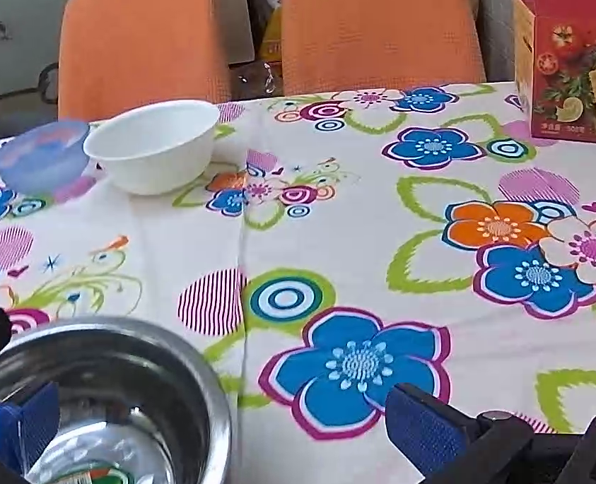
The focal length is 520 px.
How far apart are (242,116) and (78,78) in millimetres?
610

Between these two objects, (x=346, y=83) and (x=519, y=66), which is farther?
(x=346, y=83)

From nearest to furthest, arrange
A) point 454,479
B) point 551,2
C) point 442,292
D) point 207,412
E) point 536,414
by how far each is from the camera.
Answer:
point 454,479 < point 207,412 < point 536,414 < point 442,292 < point 551,2

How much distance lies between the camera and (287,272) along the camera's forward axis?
1.053 feet

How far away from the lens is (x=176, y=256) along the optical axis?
34.6 centimetres

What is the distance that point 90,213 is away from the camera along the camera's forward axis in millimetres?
410

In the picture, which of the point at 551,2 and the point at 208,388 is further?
the point at 551,2

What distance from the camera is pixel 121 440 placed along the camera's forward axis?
22.2cm

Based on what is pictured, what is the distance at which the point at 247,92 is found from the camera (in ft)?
3.929

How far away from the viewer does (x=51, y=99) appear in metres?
1.569

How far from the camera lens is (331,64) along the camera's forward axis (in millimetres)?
941

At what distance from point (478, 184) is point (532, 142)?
0.099m

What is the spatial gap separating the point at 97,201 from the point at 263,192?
143 mm

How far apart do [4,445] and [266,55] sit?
4.201ft

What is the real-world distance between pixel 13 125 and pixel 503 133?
65.98 inches

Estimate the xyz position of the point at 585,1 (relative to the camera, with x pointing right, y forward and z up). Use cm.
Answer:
(24.8, 36.4, 20.1)

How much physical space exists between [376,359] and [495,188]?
0.189m

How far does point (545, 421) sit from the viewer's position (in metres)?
0.212

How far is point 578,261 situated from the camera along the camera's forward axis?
298mm

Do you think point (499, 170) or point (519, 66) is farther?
point (519, 66)

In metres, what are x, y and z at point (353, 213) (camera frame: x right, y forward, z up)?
(0.039, 0.368, 0.020)

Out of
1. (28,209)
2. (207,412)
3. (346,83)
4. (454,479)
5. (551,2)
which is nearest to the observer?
(454,479)

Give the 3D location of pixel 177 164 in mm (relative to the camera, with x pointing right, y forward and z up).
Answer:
(-91, 391, 59)
